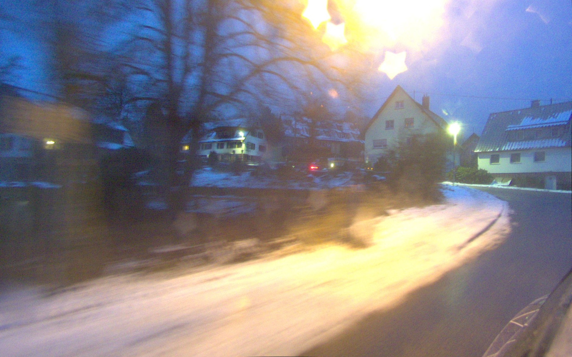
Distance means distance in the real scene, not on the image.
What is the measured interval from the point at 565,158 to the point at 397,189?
29.9m

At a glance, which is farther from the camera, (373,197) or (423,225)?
(373,197)

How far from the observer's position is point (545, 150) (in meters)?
31.2

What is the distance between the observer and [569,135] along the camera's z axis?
29895 mm

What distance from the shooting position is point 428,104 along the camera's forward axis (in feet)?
161

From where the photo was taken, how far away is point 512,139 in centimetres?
3382

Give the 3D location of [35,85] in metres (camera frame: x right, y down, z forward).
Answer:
(-2.39, -0.84, 2.86)

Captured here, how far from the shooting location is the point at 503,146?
33.8 m

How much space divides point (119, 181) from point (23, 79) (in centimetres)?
1328

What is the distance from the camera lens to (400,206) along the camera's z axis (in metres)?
10.00

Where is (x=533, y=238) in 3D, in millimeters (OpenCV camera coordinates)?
(5817, 1415, 6860)

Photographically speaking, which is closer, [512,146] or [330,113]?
[330,113]

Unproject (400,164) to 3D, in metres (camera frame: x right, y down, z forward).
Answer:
(5.52, -0.47, 13.77)

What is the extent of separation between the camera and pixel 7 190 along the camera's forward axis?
8.94ft

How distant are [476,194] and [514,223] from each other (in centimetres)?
953

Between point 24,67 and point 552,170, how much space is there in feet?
135

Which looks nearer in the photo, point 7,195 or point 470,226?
point 7,195

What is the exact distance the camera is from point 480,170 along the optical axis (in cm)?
3420

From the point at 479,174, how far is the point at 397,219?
32.8 metres

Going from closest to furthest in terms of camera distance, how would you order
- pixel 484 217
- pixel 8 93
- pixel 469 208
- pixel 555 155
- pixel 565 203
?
pixel 8 93, pixel 484 217, pixel 469 208, pixel 565 203, pixel 555 155

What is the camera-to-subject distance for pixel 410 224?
755 centimetres

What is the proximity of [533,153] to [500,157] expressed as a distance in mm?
3108

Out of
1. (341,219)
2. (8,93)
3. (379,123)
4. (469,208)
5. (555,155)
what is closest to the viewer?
(8,93)
